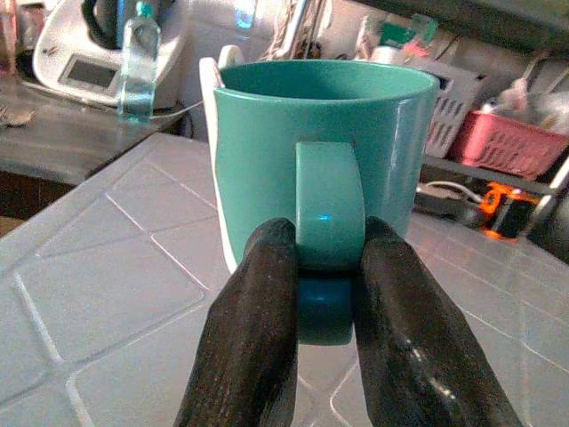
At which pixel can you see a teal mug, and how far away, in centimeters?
(324,160), 9.0 centimeters

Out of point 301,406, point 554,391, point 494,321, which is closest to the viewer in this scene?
point 301,406

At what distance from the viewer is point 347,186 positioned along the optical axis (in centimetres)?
8.4

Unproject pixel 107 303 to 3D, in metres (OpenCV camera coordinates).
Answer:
(-0.117, 0.064, 0.236)

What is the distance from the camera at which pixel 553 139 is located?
83.0 cm

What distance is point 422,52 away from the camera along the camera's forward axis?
783mm

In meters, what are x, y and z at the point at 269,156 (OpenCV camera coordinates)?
(-0.004, -0.015, 0.104)

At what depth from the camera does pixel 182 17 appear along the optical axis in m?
0.862

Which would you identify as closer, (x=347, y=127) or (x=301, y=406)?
(x=347, y=127)

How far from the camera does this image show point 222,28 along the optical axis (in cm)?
104.0

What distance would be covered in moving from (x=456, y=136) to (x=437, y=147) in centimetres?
8.1

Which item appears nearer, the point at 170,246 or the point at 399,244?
the point at 399,244

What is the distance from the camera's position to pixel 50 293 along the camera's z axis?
232mm

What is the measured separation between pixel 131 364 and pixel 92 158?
1.252ft

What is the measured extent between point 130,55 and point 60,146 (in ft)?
0.944

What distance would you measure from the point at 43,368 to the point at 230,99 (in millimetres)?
173

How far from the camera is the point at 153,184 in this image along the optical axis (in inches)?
18.16

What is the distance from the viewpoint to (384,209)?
0.119 m
